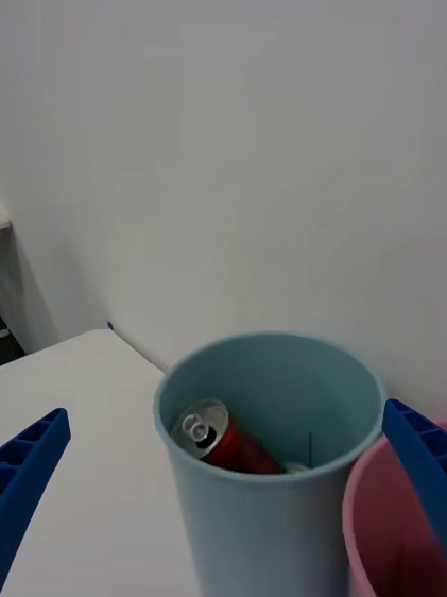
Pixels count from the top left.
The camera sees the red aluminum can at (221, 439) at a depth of 31.1 cm.
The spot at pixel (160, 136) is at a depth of 51.5 cm.
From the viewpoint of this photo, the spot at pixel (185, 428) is 32.4 cm away.
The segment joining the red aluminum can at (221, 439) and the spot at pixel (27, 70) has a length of 84.3 cm.
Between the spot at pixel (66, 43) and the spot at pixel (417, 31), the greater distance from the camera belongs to the spot at pixel (66, 43).
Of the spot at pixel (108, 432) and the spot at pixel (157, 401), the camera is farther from the spot at pixel (108, 432).
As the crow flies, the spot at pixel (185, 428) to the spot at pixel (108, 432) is 32.0 cm.
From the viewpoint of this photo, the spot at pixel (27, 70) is 81.5 cm away.
